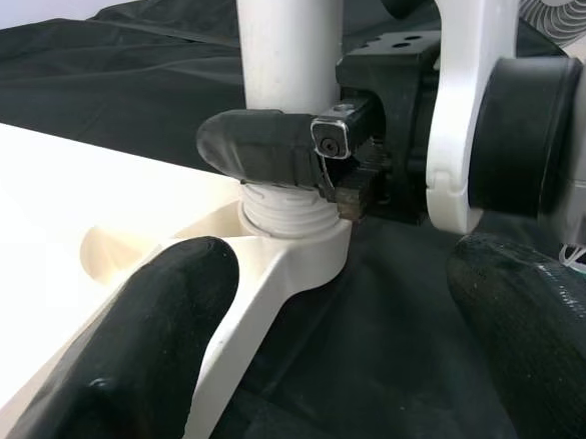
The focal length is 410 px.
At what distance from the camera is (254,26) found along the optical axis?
0.146m

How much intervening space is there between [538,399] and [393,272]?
15.0 centimetres

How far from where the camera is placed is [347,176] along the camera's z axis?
0.125 metres

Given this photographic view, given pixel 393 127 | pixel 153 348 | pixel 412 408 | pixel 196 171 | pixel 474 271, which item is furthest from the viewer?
pixel 196 171

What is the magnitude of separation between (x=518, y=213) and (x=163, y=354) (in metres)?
0.095

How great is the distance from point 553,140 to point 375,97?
1.91 inches

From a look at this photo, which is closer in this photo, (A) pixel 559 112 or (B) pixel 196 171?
(A) pixel 559 112

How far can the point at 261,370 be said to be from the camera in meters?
0.174

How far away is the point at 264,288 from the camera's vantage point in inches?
6.35

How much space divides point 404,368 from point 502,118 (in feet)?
0.391

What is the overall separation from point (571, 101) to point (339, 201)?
0.064 m

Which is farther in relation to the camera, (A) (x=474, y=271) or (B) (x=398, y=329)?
(B) (x=398, y=329)

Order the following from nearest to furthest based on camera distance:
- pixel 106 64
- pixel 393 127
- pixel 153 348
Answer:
pixel 153 348, pixel 393 127, pixel 106 64

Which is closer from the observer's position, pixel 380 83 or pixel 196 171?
pixel 380 83

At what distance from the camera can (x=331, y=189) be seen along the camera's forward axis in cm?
12.6

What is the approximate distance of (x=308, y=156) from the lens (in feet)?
0.413

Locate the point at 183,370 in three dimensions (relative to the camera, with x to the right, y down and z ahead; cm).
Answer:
(-1.9, 2.6, 7.1)

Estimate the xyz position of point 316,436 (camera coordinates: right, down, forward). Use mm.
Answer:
(9, 83, 153)

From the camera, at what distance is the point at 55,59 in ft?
1.389

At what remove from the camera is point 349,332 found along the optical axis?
0.189m

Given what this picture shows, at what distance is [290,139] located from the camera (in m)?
0.128

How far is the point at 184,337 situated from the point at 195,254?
2.0 centimetres

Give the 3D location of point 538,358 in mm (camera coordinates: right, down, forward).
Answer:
(40, 23, 64)
